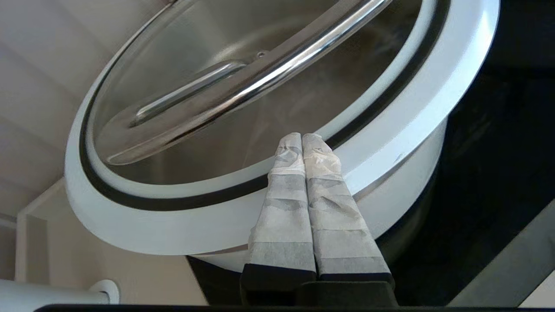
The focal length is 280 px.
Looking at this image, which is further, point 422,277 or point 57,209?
point 57,209

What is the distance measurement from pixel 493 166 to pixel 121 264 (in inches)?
14.74

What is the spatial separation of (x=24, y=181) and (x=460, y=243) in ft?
1.774

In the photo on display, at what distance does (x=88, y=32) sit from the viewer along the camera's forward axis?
34.9 cm

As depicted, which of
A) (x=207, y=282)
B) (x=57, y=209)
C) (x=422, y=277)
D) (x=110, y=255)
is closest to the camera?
(x=422, y=277)

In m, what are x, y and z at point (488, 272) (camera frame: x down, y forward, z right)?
(0.079, 0.196, 0.146)

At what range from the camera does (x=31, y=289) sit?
0.790ft

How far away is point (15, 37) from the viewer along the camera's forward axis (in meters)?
0.316

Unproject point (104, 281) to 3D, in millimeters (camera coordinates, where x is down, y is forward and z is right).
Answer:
(133, 304, -189)

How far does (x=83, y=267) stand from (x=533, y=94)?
1.635 feet

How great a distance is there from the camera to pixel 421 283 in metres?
0.206

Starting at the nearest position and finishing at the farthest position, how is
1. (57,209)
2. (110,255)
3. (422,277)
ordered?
(422,277)
(110,255)
(57,209)

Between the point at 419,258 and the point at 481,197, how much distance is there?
0.226 feet

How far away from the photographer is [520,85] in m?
0.256

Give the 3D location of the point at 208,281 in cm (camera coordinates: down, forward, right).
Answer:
(11.4, 26.3, -6.6)

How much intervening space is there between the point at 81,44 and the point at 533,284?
500mm

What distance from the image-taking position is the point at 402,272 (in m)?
0.214

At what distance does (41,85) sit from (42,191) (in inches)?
6.71

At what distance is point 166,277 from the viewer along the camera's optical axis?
28.2 cm

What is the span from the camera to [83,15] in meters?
0.337

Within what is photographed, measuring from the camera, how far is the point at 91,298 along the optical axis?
0.285 m

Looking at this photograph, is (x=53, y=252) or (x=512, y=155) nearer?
(x=512, y=155)

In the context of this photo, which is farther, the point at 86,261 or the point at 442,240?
the point at 86,261
